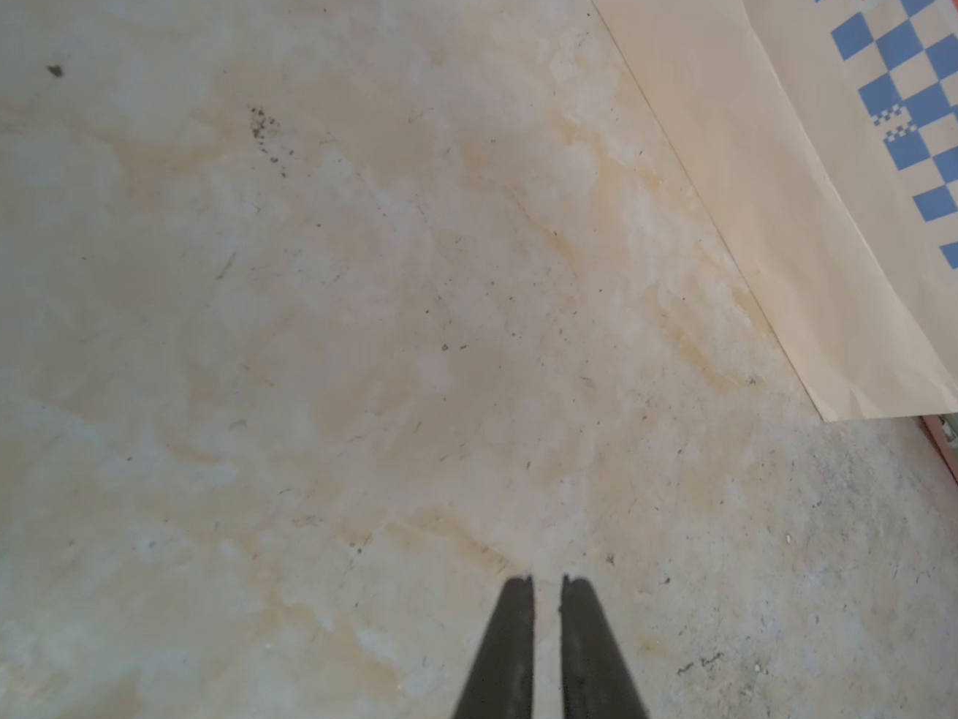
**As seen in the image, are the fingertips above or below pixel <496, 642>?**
above

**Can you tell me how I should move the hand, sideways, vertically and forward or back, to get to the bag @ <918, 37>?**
13.3 cm right / 9.2 cm up / 13.1 cm forward

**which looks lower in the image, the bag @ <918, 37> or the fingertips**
the fingertips

